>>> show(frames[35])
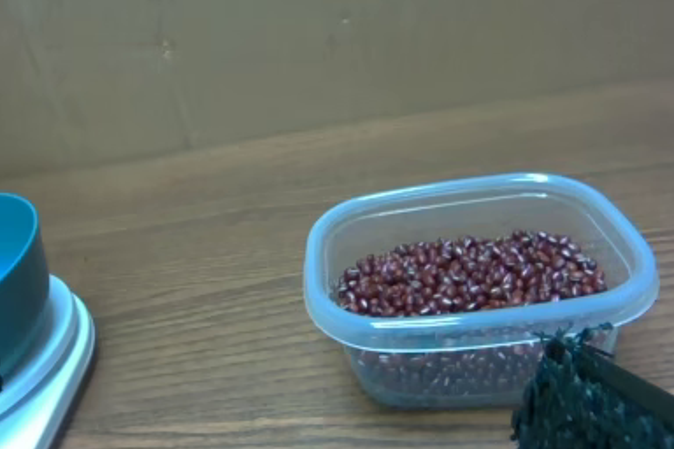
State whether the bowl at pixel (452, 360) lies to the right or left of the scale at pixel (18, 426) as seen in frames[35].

right

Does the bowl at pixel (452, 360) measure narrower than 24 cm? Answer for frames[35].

Yes

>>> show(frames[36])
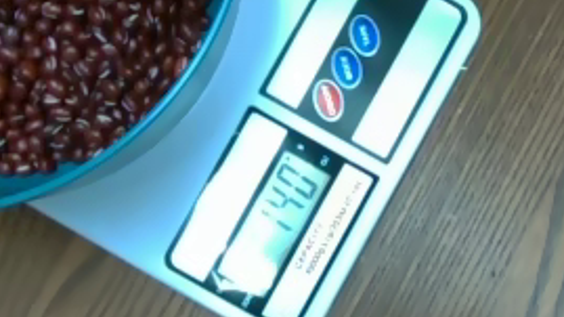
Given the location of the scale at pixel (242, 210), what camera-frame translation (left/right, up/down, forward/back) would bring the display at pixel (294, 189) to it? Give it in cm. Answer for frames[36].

left: 1.9 / down: 0.8 / back: 0.0

